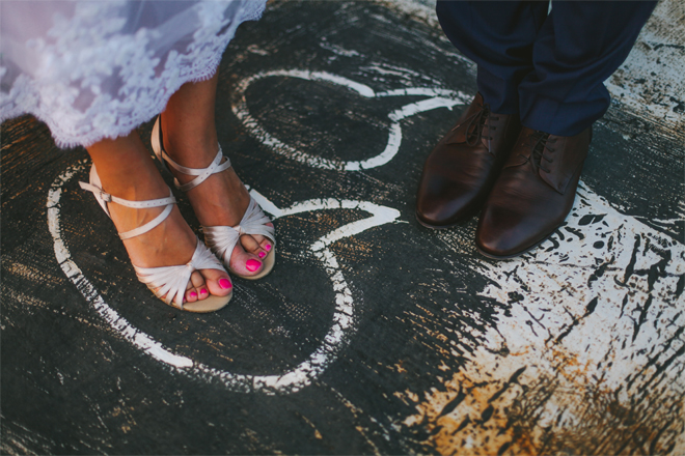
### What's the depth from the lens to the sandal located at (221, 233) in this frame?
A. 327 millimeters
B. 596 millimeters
B

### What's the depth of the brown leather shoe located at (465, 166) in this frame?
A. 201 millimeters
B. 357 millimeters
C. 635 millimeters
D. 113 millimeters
C

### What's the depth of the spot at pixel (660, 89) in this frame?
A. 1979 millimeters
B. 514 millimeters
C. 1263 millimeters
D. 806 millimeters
D

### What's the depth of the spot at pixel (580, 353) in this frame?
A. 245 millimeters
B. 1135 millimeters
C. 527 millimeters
C

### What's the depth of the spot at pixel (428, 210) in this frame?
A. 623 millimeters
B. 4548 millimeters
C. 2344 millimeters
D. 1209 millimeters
A

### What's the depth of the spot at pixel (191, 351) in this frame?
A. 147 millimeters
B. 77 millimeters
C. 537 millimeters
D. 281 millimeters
C

